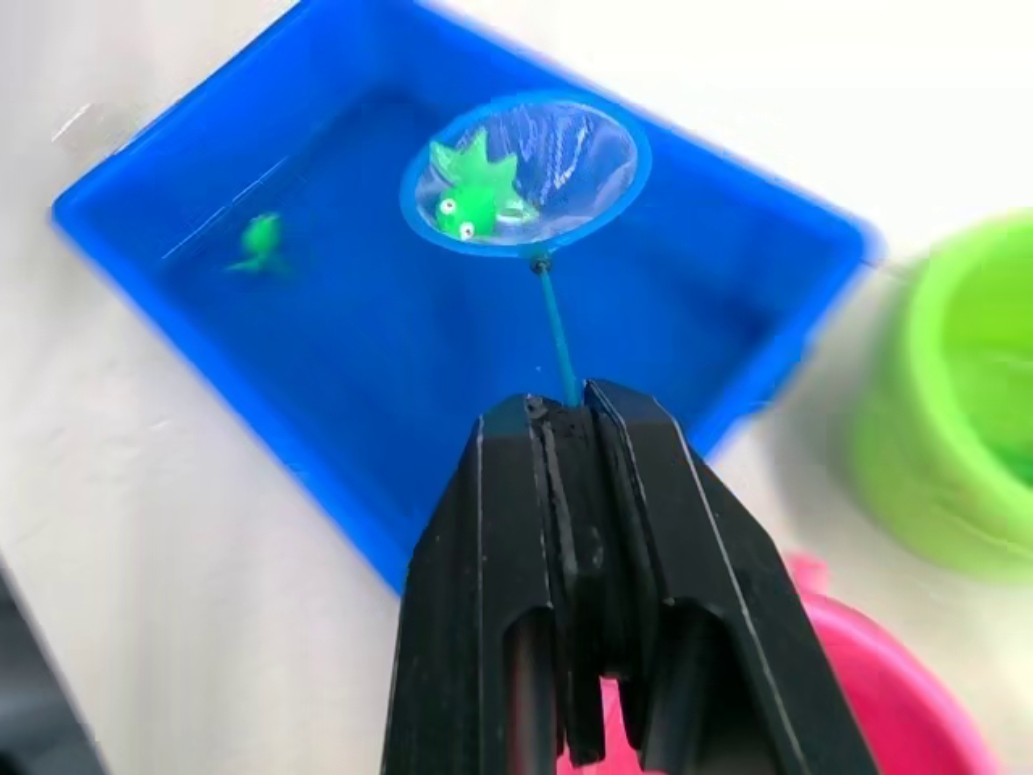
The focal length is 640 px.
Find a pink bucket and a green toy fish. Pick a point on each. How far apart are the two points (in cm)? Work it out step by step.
Pink bucket: at (915, 730), depth ≈ 15.3 cm
Green toy fish: at (481, 194), depth ≈ 20.1 cm
Offset in the image plane ≈ 18.2 cm
Depth offset = 20.1 - 15.3 = 4.8 cm
Total distance = √(offset in the image plane² + depth offset²) = √(18.2² + 4.8²) = 18.8 cm
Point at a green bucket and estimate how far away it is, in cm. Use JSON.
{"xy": [941, 435], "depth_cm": 17.1}
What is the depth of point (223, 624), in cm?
26.5
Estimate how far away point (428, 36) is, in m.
0.31
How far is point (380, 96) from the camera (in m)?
0.36
